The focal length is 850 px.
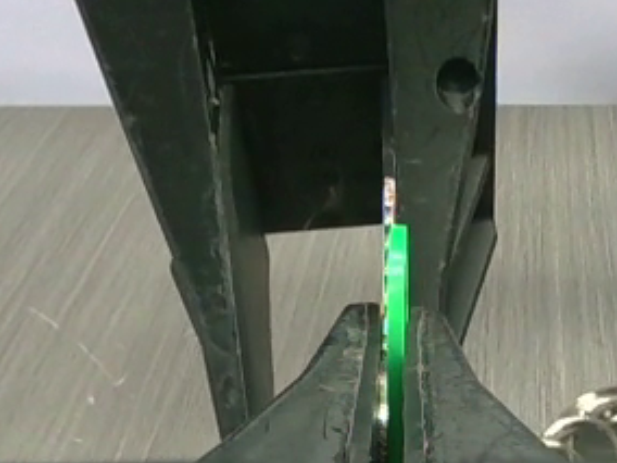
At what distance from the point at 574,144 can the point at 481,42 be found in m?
0.454

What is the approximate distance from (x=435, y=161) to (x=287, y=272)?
0.371 m

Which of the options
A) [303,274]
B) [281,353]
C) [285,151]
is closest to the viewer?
[285,151]

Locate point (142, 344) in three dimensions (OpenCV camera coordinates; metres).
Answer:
(-0.093, 0.064, 0.497)

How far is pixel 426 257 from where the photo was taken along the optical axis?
0.515 ft

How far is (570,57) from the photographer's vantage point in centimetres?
66.0

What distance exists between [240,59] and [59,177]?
50.9cm

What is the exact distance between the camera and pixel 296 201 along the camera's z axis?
18.5 cm

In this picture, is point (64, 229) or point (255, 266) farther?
point (64, 229)

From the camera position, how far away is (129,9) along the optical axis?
0.506ft

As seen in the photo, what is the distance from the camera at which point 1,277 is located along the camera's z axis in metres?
0.566

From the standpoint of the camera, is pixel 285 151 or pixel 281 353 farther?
pixel 281 353

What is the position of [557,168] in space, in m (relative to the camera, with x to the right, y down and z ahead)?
(0.168, -0.042, 0.561)

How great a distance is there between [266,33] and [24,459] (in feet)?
1.145

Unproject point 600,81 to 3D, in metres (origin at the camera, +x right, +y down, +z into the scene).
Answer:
(0.236, -0.121, 0.668)

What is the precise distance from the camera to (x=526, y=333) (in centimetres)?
45.4

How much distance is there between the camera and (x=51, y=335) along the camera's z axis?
20.31 inches

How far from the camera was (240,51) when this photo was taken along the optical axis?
0.165 m

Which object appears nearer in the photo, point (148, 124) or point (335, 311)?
point (148, 124)

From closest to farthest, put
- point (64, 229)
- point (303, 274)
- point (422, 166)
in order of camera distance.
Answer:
point (422, 166)
point (303, 274)
point (64, 229)

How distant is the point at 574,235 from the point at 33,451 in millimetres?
325

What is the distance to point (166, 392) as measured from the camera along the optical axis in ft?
1.527

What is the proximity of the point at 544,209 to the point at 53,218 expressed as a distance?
0.333 meters
